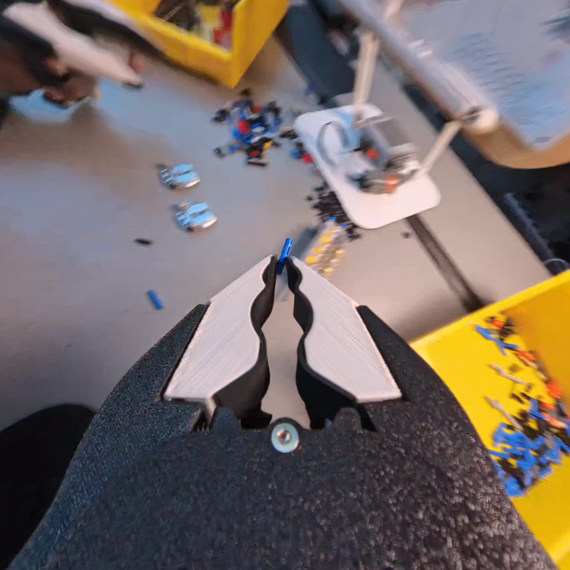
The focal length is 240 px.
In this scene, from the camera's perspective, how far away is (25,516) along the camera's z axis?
0.597ft

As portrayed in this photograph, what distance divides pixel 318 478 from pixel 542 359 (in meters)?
0.421

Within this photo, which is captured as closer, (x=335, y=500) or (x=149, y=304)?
(x=335, y=500)

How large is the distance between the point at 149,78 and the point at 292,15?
33.8 cm

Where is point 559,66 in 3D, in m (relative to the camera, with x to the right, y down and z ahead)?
(0.193, -0.153, 0.168)

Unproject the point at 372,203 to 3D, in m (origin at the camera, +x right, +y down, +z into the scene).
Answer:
(0.130, -0.122, 0.356)

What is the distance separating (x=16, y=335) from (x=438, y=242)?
0.519m

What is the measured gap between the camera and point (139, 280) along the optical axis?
0.885ft

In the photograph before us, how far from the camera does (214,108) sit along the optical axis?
37.0cm

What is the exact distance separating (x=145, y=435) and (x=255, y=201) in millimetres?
312

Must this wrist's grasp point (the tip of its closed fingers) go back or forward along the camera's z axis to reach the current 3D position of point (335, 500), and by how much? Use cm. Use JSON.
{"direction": "back", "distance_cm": 10.9}

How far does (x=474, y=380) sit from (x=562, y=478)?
0.120 m

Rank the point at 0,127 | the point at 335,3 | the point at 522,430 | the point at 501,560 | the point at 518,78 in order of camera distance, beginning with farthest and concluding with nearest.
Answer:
the point at 335,3
the point at 0,127
the point at 522,430
the point at 518,78
the point at 501,560

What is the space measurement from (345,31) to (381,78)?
5.29 inches

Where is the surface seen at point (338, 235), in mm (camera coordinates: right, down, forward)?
(64, -60, 289)

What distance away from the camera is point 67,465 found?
7.69 inches

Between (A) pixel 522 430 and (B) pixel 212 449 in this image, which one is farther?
(A) pixel 522 430

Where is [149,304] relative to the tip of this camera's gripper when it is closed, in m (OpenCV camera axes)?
(-0.149, 0.036, 0.111)

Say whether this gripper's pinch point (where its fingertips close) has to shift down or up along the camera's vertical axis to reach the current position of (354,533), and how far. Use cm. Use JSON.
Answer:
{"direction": "down", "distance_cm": 5.6}

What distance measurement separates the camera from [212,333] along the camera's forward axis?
0.274 feet

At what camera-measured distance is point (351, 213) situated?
0.343 meters

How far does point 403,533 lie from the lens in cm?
4.0

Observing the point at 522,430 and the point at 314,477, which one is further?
the point at 522,430

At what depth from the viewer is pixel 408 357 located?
2.96 inches

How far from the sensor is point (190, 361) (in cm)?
7.4

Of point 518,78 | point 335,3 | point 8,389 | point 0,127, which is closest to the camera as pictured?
point 518,78

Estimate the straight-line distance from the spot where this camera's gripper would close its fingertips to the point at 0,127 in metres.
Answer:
0.427
